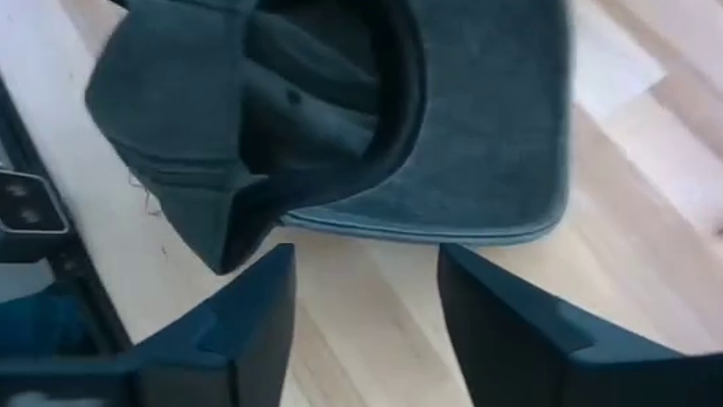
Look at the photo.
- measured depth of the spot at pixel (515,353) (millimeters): 74
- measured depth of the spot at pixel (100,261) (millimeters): 260
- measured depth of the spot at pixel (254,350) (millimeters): 66
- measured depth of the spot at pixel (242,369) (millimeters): 60
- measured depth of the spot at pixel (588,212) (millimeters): 230
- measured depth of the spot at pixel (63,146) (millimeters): 275
